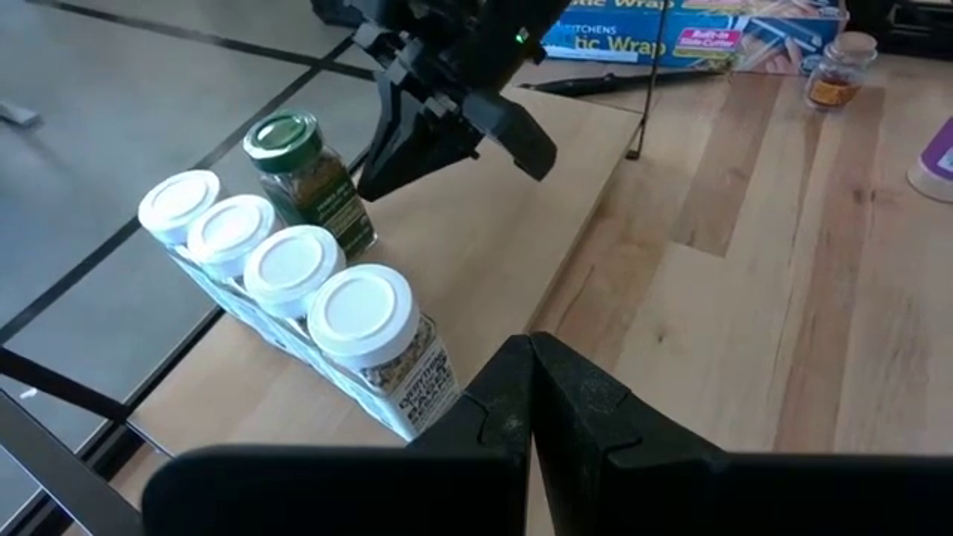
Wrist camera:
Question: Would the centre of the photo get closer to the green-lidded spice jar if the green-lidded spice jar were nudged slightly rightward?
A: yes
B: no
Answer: A

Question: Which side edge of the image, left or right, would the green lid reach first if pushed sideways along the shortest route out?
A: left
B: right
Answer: A

